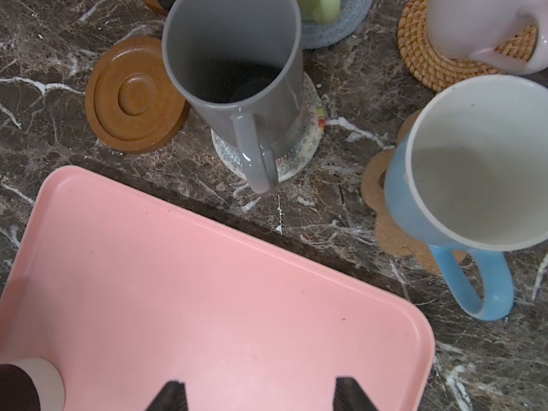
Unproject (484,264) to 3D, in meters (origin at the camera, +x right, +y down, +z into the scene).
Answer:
(0.108, 0.028, 0.165)

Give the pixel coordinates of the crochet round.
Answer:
(346,23)

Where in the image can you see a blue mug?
(492, 163)

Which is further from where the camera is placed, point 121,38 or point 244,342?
point 121,38

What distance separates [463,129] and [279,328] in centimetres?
19.5

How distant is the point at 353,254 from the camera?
27.1cm

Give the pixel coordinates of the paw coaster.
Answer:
(390, 230)

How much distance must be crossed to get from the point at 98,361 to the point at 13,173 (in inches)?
8.22

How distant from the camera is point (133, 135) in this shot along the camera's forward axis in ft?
0.990

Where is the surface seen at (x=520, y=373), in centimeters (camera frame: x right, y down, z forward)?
(18.8, 12.1, 24.5)

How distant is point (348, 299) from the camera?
0.263m

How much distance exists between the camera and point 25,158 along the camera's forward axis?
32.6cm

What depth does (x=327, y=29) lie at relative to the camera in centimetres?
29.3

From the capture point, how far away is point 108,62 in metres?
0.314

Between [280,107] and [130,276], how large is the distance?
0.208 meters

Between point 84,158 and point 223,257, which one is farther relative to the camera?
point 84,158

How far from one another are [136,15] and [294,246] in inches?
10.90

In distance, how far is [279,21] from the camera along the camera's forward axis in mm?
205

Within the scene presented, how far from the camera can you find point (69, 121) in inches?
12.77

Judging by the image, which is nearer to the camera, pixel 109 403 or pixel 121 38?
pixel 109 403
